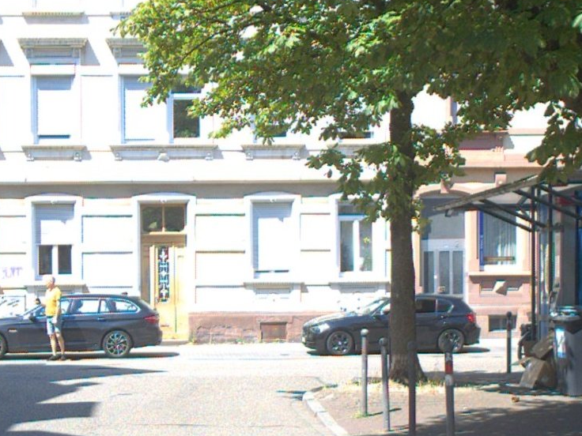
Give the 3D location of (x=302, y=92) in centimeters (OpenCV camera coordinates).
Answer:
(15, -178, 1915)

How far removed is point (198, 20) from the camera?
58.3 feet

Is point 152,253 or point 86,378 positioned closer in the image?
point 86,378

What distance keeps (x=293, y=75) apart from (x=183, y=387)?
19.4 ft

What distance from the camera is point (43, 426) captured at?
14934mm

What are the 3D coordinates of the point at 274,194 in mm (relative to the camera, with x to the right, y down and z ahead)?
(-456, -610, 35383)

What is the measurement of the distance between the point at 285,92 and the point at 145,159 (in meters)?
15.9

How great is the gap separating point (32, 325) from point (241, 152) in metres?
8.45

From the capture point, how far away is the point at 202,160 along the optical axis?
116 ft

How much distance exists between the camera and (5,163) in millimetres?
34662

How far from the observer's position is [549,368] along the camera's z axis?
57.6ft

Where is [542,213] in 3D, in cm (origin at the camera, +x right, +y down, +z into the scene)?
(383, -5, 2004)

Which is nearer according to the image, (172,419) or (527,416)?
(527,416)

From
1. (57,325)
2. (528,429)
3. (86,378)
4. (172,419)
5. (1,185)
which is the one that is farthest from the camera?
(1,185)

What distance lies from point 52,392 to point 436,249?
18.5m

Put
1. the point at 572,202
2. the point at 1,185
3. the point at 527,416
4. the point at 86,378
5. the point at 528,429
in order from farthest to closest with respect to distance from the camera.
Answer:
the point at 1,185 → the point at 86,378 → the point at 572,202 → the point at 527,416 → the point at 528,429

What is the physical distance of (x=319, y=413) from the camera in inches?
637

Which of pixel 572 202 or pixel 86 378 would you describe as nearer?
pixel 572 202

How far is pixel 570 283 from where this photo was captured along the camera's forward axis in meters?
18.1

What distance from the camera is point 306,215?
35.5 m

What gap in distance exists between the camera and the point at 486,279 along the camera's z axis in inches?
1416

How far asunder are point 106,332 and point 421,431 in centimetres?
1711

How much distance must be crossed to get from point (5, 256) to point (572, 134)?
26701 mm
